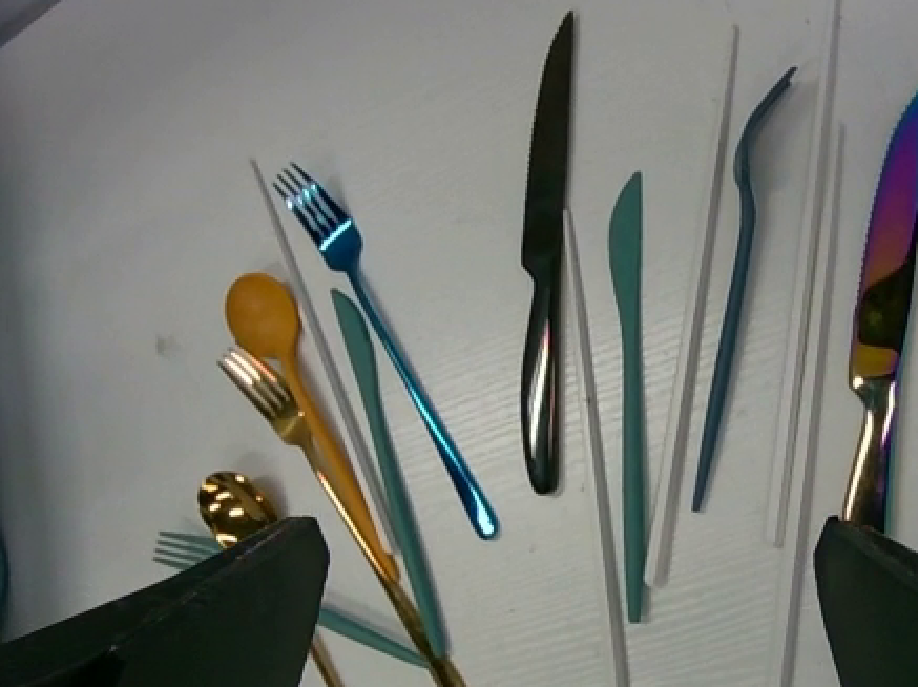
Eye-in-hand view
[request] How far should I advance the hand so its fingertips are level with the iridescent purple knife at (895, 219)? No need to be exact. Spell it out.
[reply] One hundred seventy-five millimetres
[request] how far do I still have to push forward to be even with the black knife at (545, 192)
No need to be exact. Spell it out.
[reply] Two hundred thirty-six millimetres
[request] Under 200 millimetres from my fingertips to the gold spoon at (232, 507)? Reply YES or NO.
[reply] NO
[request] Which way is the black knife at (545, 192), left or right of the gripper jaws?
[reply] Left
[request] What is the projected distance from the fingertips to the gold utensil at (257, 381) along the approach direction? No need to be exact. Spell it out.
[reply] Two hundred twelve millimetres
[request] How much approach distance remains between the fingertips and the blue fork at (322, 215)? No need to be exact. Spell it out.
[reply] Two hundred sixty-nine millimetres
